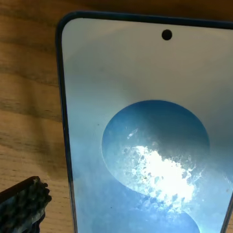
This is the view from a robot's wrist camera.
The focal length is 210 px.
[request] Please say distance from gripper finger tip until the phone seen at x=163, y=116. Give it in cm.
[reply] Straight-line range from the fingertips to the phone seen at x=163, y=116: 3.8 centimeters.
